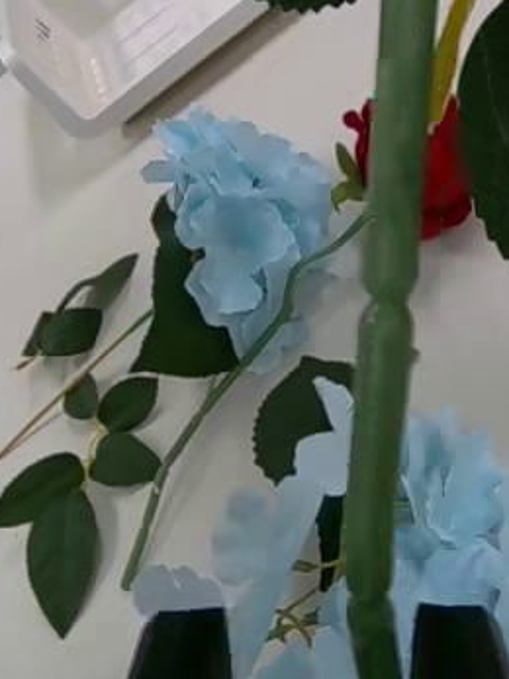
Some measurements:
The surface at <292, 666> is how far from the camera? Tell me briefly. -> Relative to the camera, the surface at <292, 666> sits at a depth of 228 mm.
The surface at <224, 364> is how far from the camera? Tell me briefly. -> Relative to the camera, the surface at <224, 364> sits at a depth of 430 mm.
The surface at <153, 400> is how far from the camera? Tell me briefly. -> Relative to the camera, the surface at <153, 400> sits at a depth of 475 mm.
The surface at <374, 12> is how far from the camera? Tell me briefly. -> Relative to the camera, the surface at <374, 12> sits at a depth of 577 mm.
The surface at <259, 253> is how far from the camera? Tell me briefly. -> Relative to the camera, the surface at <259, 253> sits at a depth of 409 mm.
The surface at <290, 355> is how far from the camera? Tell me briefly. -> Relative to the camera, the surface at <290, 355> sits at a depth of 437 mm.
